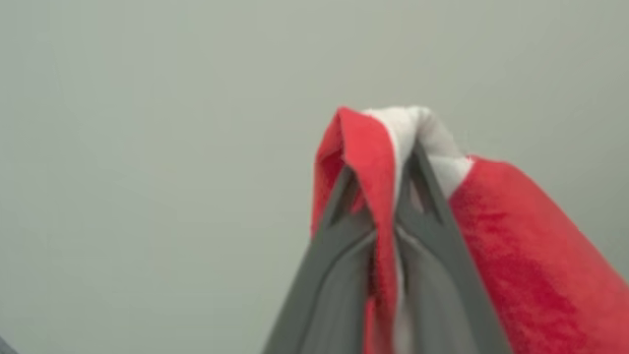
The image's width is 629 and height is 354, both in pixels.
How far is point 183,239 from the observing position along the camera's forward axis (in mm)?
651

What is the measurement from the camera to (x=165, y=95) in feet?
1.826

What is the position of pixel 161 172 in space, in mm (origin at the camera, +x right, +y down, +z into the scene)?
(-178, -7, 605)

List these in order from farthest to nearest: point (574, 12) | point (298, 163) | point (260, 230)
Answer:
point (260, 230)
point (298, 163)
point (574, 12)

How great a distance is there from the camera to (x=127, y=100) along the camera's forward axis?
563 mm

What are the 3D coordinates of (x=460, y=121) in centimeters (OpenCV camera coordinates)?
(16.4, -6.2, 53.7)

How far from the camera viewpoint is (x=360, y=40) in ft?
1.655

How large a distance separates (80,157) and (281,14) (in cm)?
29.5

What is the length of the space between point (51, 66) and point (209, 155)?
0.627 feet

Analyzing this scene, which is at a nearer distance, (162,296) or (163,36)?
(163,36)

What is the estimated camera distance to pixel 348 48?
0.509 metres

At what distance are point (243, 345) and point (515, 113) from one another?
19.16 inches

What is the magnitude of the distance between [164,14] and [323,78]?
6.91 inches

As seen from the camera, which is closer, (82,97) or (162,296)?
(82,97)

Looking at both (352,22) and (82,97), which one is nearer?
(352,22)

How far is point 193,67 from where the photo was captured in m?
0.536

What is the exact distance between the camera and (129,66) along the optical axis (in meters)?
0.543

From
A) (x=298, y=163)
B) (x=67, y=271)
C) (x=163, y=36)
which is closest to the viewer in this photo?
(x=163, y=36)

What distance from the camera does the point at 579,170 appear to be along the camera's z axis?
0.554 meters

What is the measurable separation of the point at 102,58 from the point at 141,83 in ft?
0.155

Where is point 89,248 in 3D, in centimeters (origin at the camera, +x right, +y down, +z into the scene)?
(-28.2, 8.9, 67.2)

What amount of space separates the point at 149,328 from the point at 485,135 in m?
0.523

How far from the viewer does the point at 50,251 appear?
68.1 centimetres
